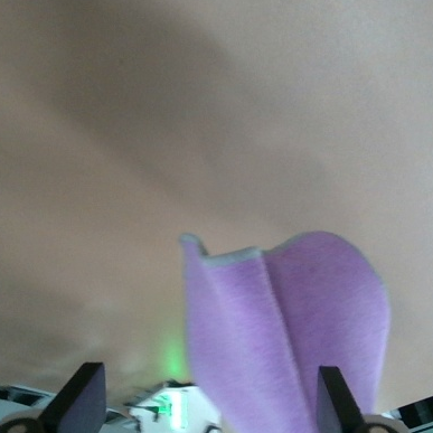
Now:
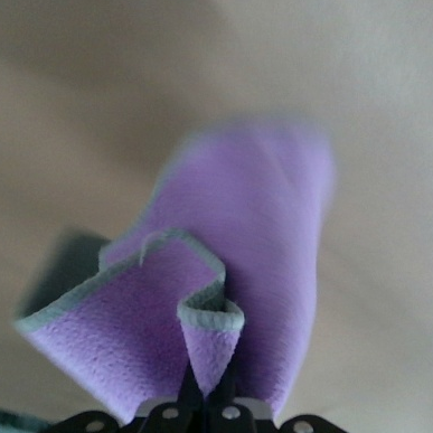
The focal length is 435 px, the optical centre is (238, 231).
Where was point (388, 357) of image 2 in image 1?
hidden
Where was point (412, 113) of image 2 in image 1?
[396, 63]
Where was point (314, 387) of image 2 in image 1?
hidden
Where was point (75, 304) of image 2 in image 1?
moved
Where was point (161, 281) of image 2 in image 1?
moved
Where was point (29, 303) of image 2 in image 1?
moved
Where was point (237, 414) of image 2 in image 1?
on the gripper
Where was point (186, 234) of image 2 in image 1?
moved
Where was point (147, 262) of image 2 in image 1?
moved
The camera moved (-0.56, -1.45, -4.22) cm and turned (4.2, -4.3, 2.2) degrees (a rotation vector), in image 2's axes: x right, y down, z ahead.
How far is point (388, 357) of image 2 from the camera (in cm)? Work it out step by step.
Same point in image 1: hidden, so can't triangulate
Depth by eye ≈ 83.7 cm
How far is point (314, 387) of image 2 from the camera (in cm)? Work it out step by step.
Same point in image 1: hidden, so can't triangulate
Depth by eye ≈ 89.6 cm
